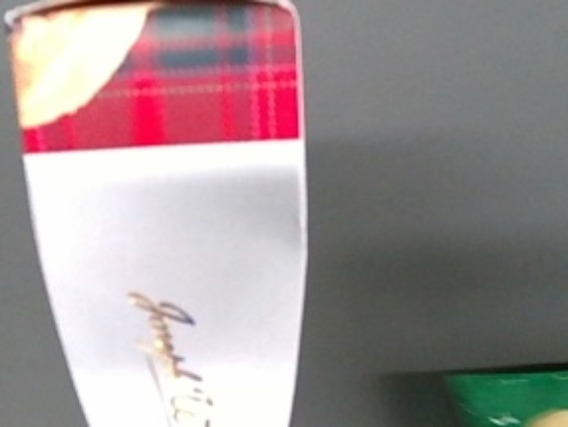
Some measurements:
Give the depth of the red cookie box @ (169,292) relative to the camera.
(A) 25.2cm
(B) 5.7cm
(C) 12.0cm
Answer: C
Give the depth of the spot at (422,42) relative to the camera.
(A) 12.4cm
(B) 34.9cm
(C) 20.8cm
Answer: B
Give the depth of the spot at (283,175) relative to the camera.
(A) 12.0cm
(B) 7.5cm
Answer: A
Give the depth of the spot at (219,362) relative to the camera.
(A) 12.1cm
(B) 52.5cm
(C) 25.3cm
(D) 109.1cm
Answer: A
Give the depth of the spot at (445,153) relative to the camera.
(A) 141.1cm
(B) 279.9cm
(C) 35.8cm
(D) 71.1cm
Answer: C
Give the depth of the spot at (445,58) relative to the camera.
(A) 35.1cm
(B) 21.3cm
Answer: A
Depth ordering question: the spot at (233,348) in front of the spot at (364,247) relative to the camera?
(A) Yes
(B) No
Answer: A
